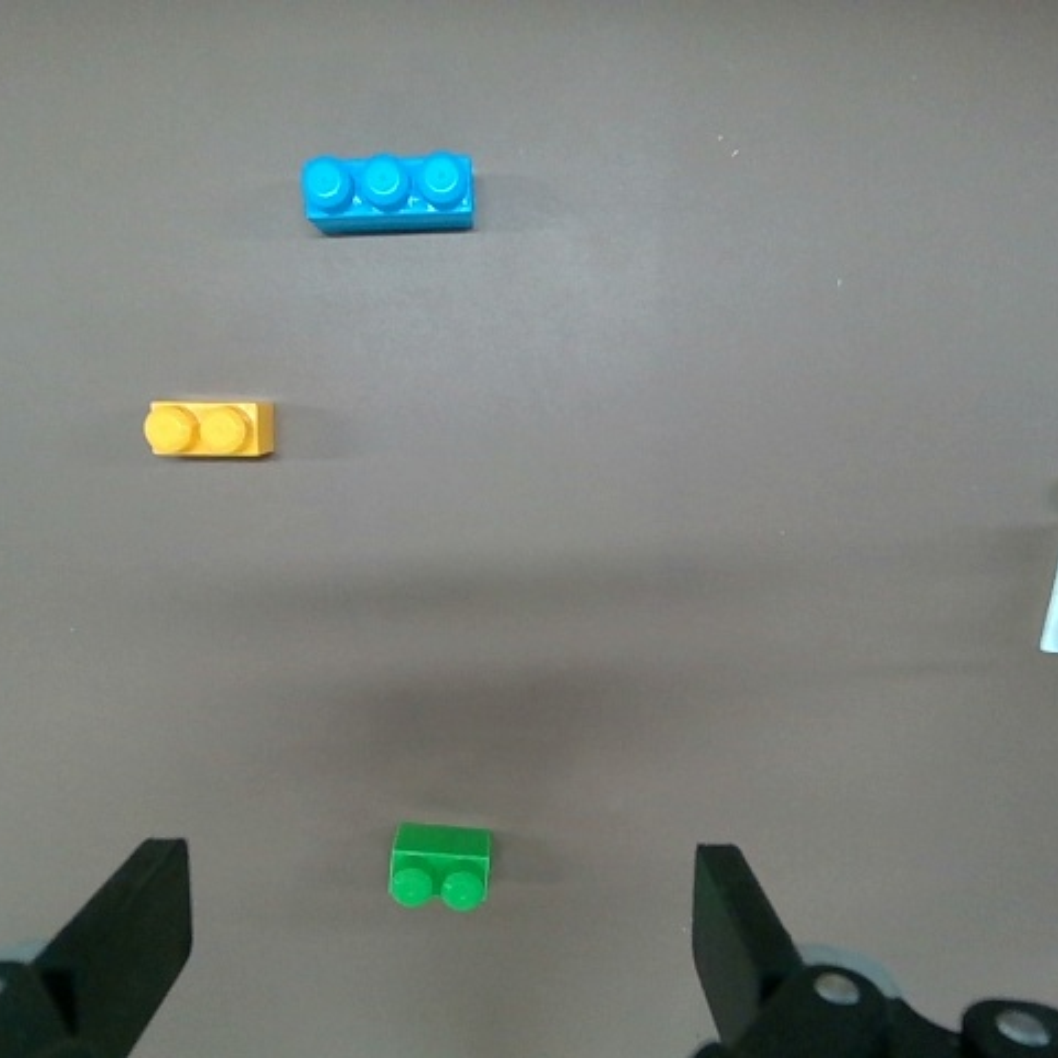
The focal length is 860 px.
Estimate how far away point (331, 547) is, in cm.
55.1
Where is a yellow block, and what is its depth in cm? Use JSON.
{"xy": [181, 428], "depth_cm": 48.3}
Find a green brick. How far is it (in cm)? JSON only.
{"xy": [441, 860], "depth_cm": 54.5}
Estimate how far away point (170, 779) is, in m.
0.575
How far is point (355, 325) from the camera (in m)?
0.528
